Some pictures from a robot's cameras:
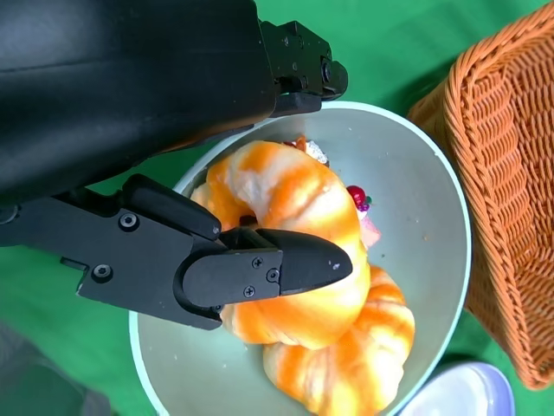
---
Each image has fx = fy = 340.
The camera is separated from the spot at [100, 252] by 93 millimeters.
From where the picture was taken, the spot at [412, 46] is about 299 millimeters away.
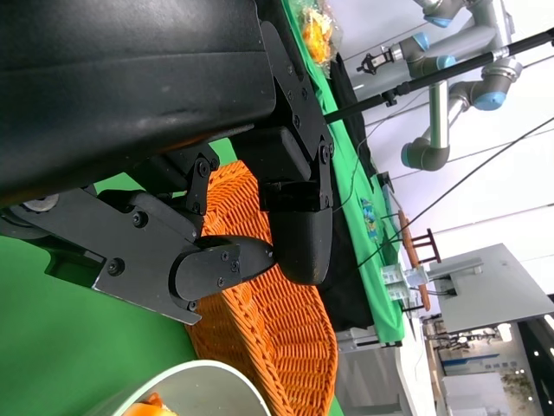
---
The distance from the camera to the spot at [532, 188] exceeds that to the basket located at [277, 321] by 1341 millimeters.
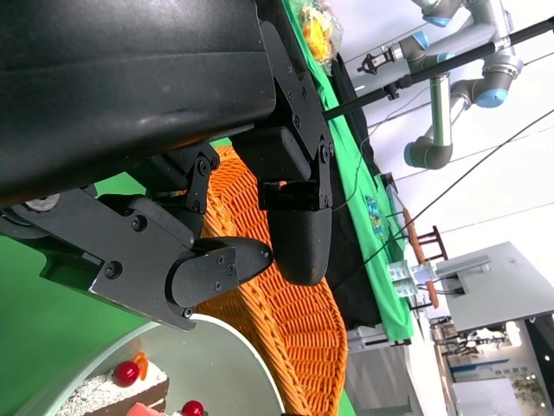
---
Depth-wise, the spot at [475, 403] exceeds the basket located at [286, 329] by 4303 millimeters.
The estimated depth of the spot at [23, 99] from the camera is 53 millimeters.
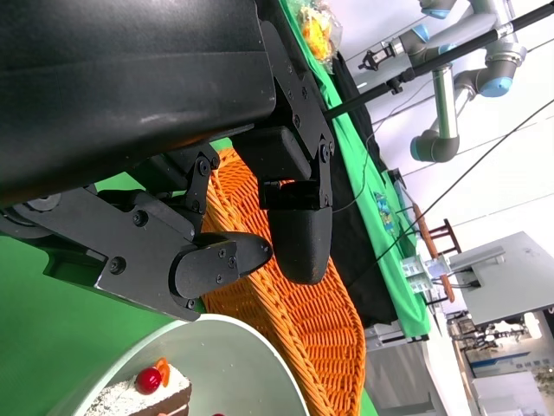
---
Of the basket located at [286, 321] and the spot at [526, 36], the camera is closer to the basket located at [286, 321].
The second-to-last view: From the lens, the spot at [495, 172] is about 1823 millimeters away.
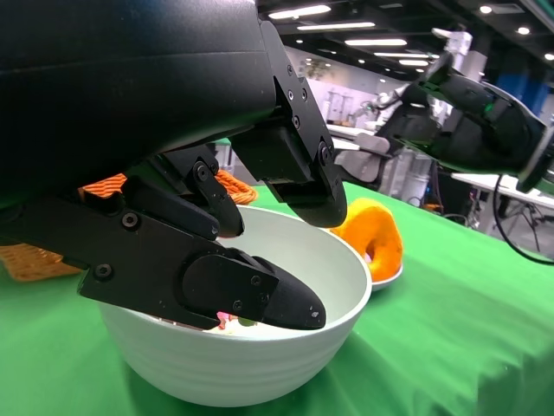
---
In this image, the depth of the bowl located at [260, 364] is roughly 176 millimeters.
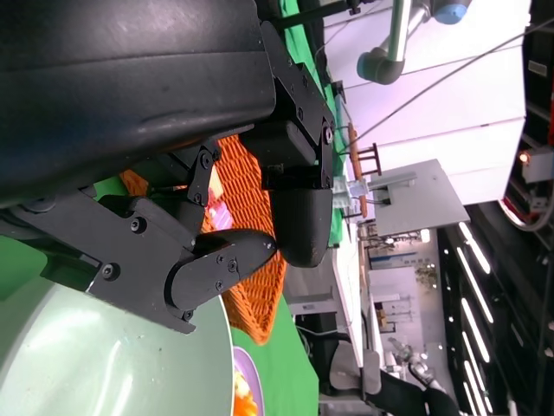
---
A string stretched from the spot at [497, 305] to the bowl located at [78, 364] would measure 6156 millimeters.
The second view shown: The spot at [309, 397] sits 401 millimeters from the camera.
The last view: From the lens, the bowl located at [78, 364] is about 246 millimeters away.
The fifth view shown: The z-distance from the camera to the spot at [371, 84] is 5986 millimeters.
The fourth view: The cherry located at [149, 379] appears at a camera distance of 236 millimeters.
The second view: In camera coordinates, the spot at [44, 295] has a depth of 239 millimeters.
